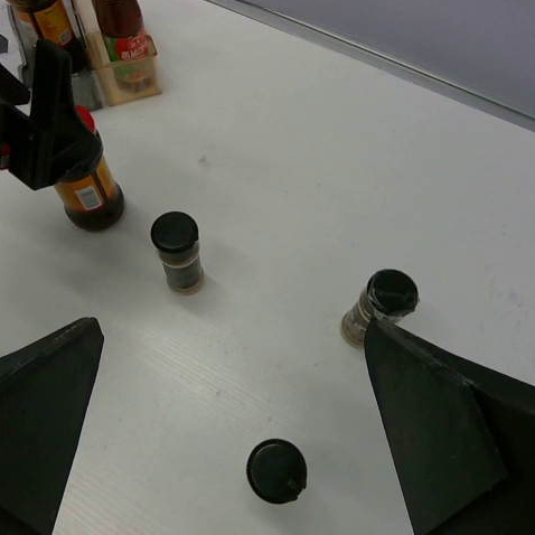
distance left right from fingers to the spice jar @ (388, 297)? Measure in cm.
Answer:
Right 12.3 centimeters
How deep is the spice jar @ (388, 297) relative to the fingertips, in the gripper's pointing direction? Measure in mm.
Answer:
About 126 millimeters
